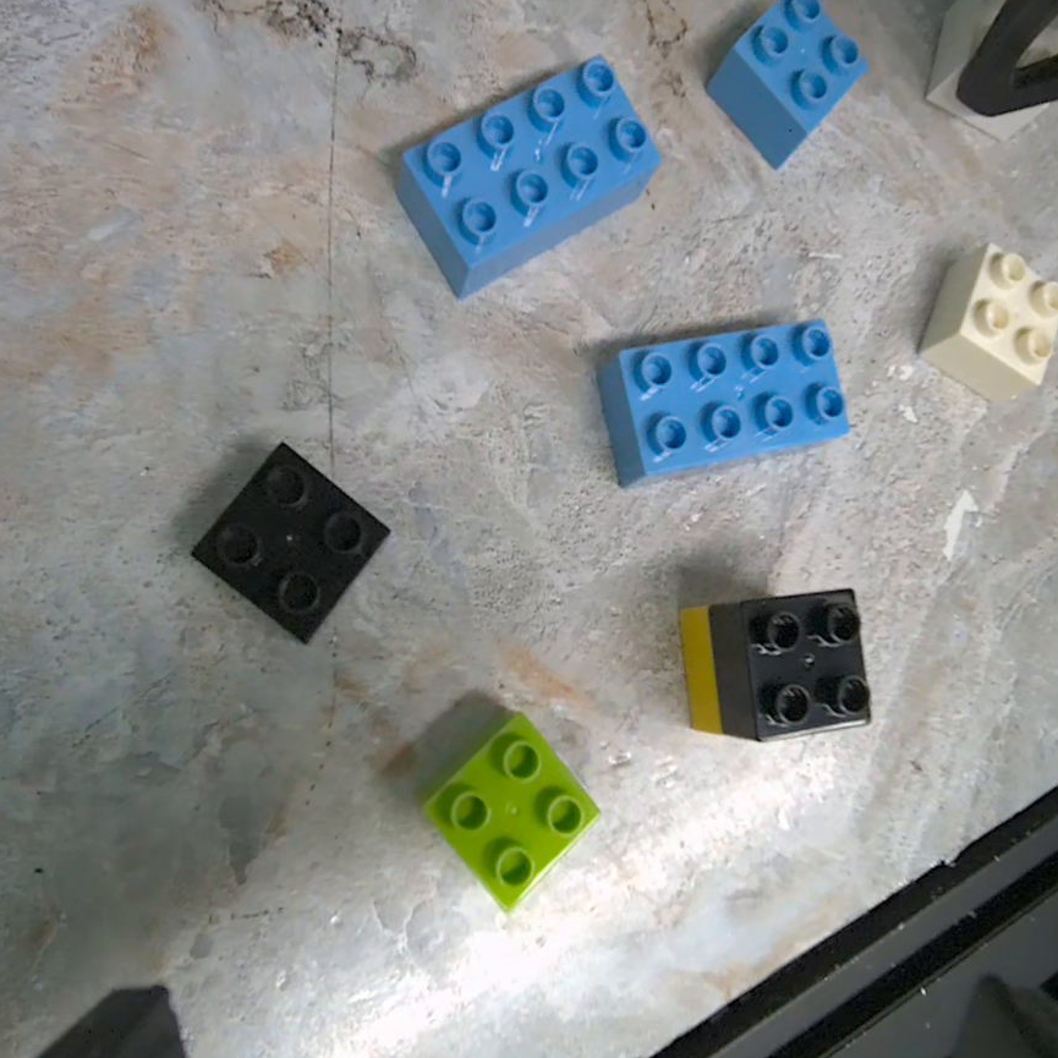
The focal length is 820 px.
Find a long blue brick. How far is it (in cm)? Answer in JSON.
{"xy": [526, 174], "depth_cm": 20.8}
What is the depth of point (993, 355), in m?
0.247
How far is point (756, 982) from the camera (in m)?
0.226
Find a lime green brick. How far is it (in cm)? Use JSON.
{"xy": [510, 811], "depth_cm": 19.4}
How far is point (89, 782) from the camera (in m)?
0.190
